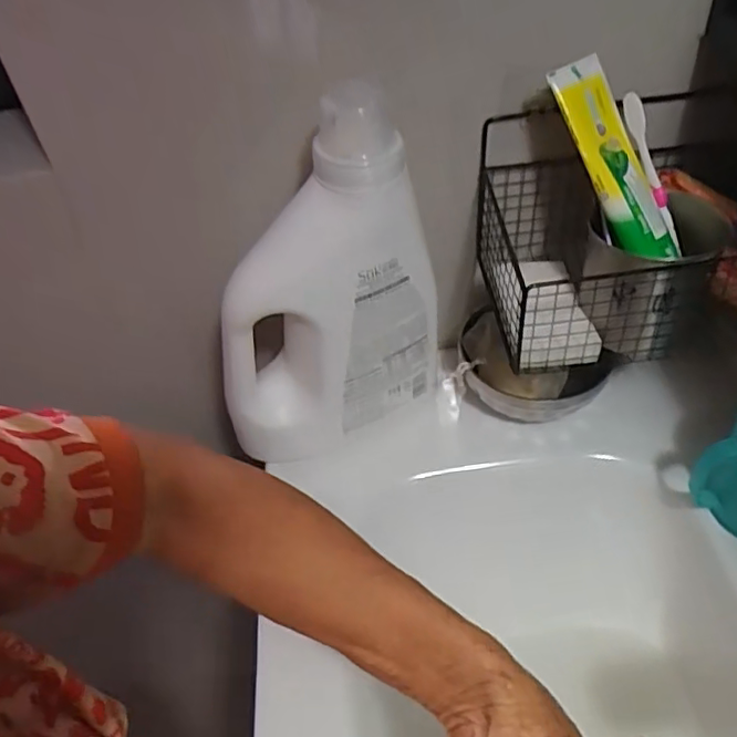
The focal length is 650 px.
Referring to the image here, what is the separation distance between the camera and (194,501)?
31.5 centimetres

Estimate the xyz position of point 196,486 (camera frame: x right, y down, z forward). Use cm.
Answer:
(-8.4, 5.7, 31.6)

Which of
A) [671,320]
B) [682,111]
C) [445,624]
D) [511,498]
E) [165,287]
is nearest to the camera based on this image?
[445,624]

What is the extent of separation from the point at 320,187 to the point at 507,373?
0.24 m

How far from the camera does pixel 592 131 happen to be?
455 millimetres

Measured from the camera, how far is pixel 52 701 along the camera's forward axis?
0.32 metres

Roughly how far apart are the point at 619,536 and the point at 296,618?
34.3 cm

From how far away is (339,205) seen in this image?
430mm

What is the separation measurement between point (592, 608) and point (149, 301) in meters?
0.54

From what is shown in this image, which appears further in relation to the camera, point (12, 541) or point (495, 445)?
point (495, 445)

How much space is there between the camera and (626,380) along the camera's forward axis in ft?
1.91

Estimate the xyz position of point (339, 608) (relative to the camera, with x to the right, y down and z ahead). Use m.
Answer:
(-0.014, 0.113, 0.306)

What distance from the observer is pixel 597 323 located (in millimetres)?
451

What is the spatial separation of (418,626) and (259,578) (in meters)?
0.08

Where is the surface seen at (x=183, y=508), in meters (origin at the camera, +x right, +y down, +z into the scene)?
(-0.092, 0.069, 0.321)

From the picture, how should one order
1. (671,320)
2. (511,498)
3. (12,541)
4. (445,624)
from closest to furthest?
(12,541), (445,624), (671,320), (511,498)

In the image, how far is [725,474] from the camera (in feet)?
1.56

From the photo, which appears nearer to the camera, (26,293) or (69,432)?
(69,432)

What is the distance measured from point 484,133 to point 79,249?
396 millimetres

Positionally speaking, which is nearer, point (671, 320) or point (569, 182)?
point (671, 320)

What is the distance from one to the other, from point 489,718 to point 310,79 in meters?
0.40

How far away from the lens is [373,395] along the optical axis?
21.64 inches

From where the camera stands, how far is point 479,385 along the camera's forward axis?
1.816 feet
